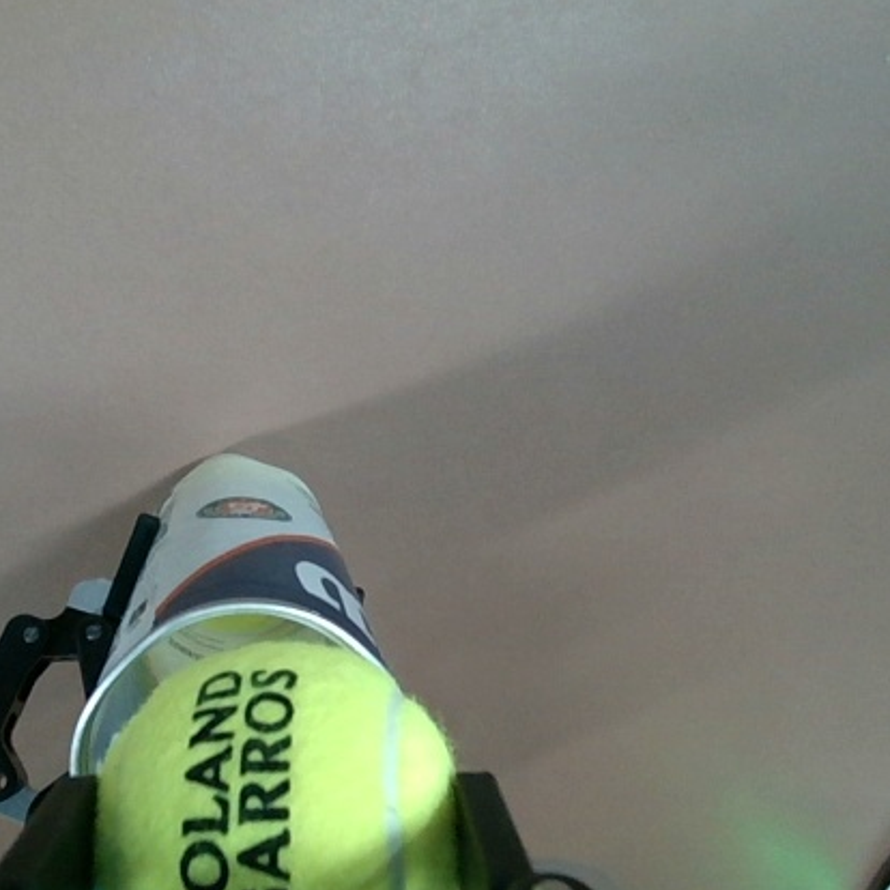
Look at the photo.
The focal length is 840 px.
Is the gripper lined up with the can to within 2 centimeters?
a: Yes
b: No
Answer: b
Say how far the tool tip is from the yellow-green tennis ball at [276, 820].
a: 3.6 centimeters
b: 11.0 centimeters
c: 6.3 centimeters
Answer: a
